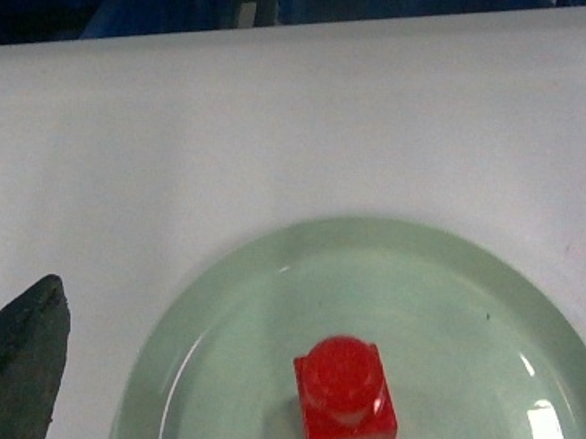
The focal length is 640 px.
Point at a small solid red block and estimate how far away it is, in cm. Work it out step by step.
Position in the image: (348, 412)
Opposite edges: (301, 410), (388, 393)
Apparent span = sqrt((388 - 301)^2 + (410 - 393)^2) = 89 px
Real span ≈ 3.0 cm
Distance from the camera = focal length * real span / apparent span = 640 * 3.0 / 89 = 21.6 cm
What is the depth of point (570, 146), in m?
0.337
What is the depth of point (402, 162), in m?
0.339
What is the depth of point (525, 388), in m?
0.248
